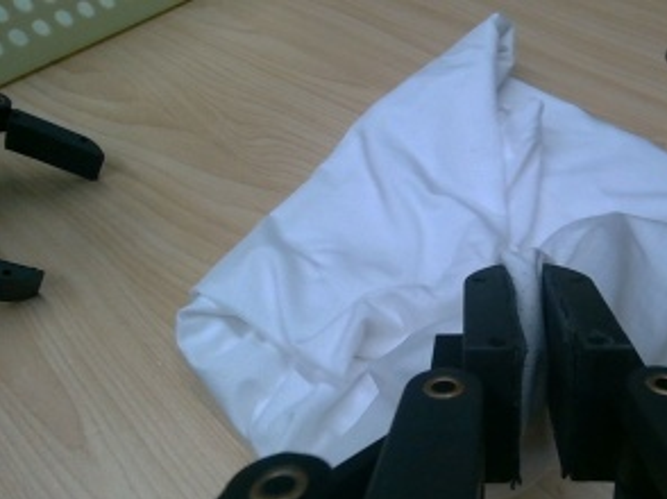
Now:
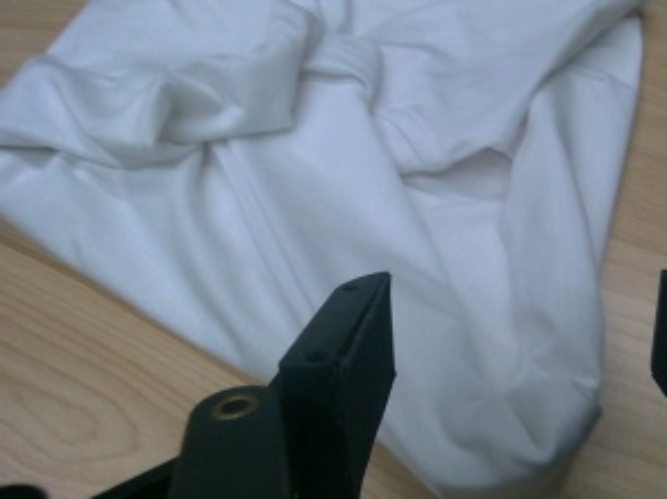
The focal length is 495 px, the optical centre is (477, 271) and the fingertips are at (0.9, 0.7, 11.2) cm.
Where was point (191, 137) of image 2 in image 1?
[374, 354]
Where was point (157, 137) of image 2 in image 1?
[350, 361]
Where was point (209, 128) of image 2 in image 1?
[389, 347]
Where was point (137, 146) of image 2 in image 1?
[330, 370]
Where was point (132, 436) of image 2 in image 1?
out of view
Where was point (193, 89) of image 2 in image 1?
[386, 320]
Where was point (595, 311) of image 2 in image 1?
out of view
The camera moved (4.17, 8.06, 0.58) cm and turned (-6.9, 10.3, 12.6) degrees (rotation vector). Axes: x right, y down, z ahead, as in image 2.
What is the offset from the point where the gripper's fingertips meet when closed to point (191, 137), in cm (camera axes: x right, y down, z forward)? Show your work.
Match in image 1: (374, 354)
Lens distortion: small
Corrected for the turn = (374, 354) rotated by (6.9, -10.3, -12.6) degrees = (295, 328)
Shift in y = 328 - 137 = 191 px
Pixels from centre = 328 - 271 = 57 px
Depth = (focal length * move down - pixels from centre * move ahead) / shift = (495 * 8.06 - 57 * 0.58) / 191 = (3989.7 - 33.06) / 191 = 3956.64 / 191 = 20.7 cm
Right of the camera: about -12.1 cm
Down from the camera: about -5.7 cm
Offset = (right, down, depth) - fingertips = (-12.1, -5.7, 20.7) - (0.9, 0.7, 11.2) = (-13.0, -6.4, 9.5) cm
Would closing now pinch that exact spot? no
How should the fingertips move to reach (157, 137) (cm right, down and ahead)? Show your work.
Match in image 1: (350, 361)
Lens distortion: small
Corrected for the turn = (350, 361) rotated by (6.9, -10.3, -12.6) degrees = (271, 341)
Shift in y = 341 - 137 = 204 px
Pixels from centre = 341 - 271 = 70 px
Depth = (focal length * move down - pixels from centre * move ahead) / shift = (495 * 8.06 - 70 * 0.58) / 204 = (3989.7 - 40.6) / 204 = 3949.1 / 204 = 19.4 cm
Right of the camera: about -12.7 cm
Down from the camera: about -5.3 cm
Offset = (right, down, depth) - fingertips = (-12.7, -5.3, 19.4) - (0.9, 0.7, 11.2) = (-13.6, -6.0, 8.2) cm
Would closing now pinch that exact spot? no
